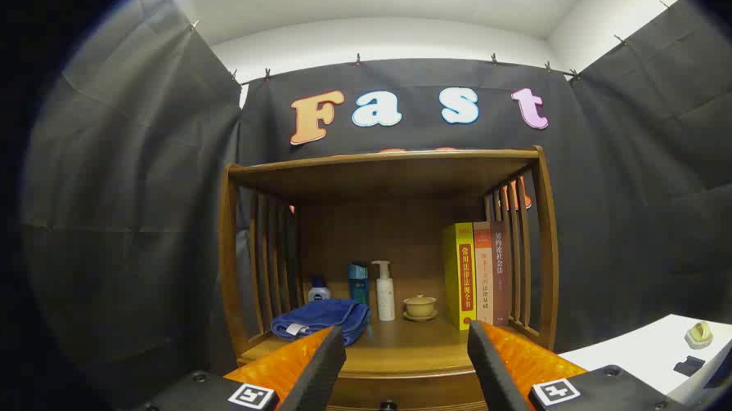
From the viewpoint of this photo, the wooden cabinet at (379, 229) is 0.77 metres away.
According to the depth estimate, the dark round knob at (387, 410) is 0.31 metres from the camera.
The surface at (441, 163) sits 0.47 metres from the camera.
